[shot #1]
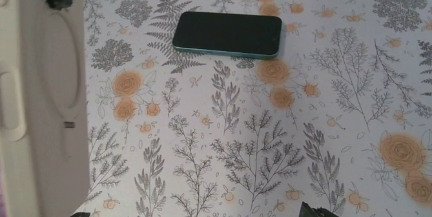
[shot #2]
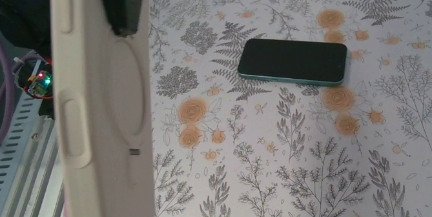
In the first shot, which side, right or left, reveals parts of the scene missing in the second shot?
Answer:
right
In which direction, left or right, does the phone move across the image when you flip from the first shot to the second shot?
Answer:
right
